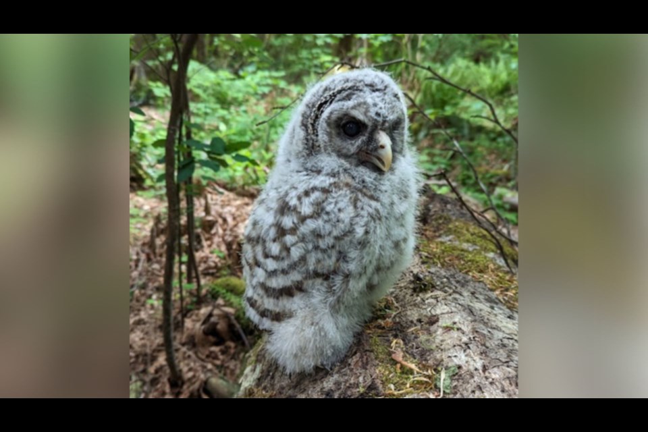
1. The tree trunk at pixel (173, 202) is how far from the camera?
About 87 centimeters.
